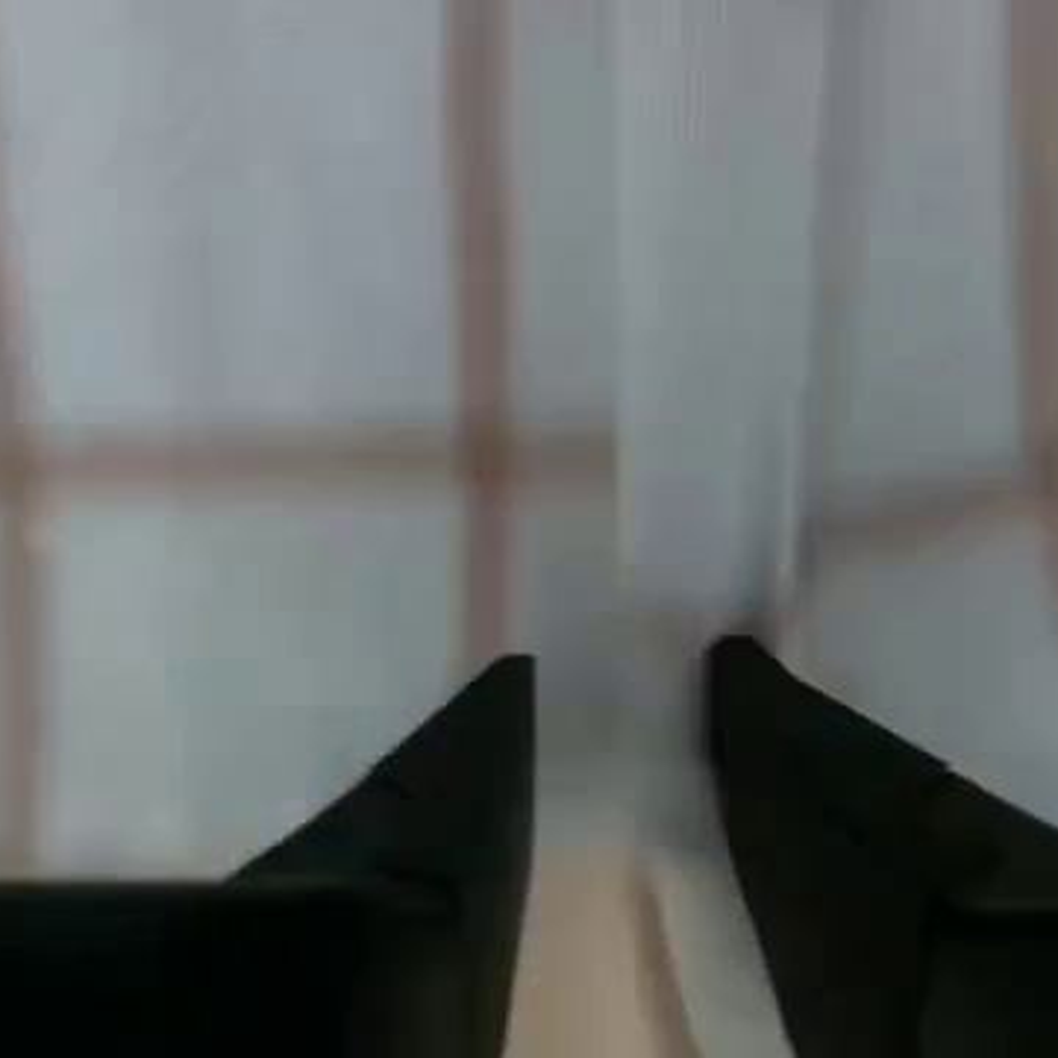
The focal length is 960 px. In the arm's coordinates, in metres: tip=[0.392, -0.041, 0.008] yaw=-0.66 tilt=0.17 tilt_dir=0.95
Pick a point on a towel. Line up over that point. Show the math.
Towel: pixel (627, 636)
Going straight down, the gripper lands at: (629, 669)
Offset right in the picture ≈ 0.000 m
Offset up in the picture ≈ 0.005 m
Picture right, in the arm's axes = (cos(yaw), sin(yaw)) = (cos(-0.66), sin(-0.66)) = (0.790, -0.613)
Picture up, in the arm's axes = (-sin(yaw), cos(yaw)) = (0.613, 0.790)
Move = offset right × picture right + offset up × picture up = 0.000 × (0.790, -0.613) + 0.005 × (0.613, 0.790) = (0.003, 0.004) m
Goal = tip + move = (0.392, -0.041) + (0.003, 0.004) = (0.395, -0.037) m
Distance to move = √(0.003² + 0.004²) = 0.005 m
Lined up to begin with (within 0.02 m)? 0.005 < 0.02, so yes
